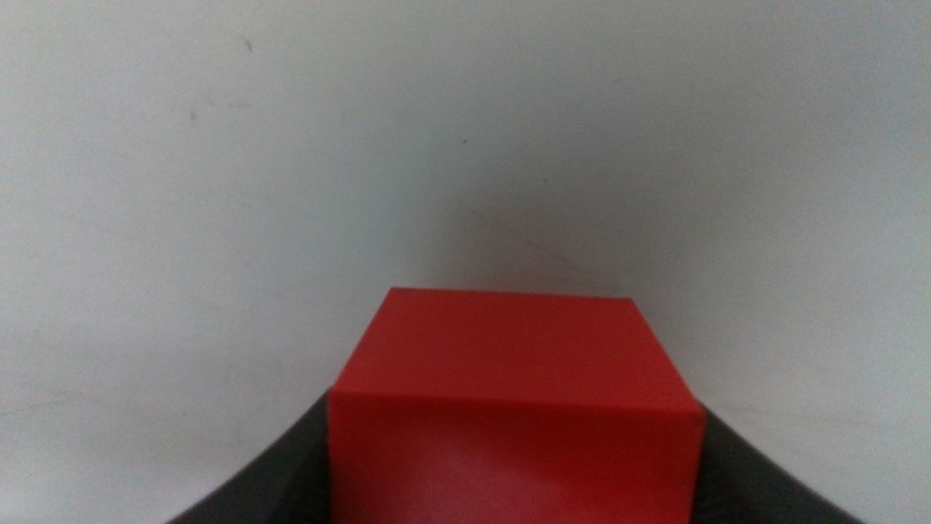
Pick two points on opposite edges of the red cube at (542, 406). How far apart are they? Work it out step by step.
True span ≈ 5.2 cm
Edges: (329, 406), (698, 406)
Apparent span = 698 − 329 = 369 px
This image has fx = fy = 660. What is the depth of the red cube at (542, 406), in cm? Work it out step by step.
Distance = focal length × true span ÷ apparent span = 660 × 5.2 ÷ 369 = 9.3 cm
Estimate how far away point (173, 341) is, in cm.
15.4
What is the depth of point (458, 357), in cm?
10.4
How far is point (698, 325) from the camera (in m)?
0.149
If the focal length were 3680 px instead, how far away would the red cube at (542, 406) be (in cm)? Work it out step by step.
Distance = focal length × true span ÷ apparent span = 3680 × 5.2 ÷ 369 = 51.9 cm
